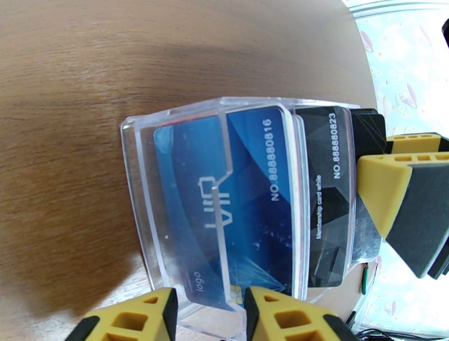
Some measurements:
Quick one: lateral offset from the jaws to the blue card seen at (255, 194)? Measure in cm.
right 1.1 centimeters
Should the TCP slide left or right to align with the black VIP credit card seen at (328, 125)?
right
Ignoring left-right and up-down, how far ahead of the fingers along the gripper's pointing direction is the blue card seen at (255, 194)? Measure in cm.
approx. 0.7 centimeters
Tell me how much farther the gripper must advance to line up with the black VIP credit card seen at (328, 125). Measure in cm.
approx. 2.5 centimeters
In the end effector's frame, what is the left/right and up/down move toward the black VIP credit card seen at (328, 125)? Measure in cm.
right 4.2 centimeters, then up 6.3 centimeters
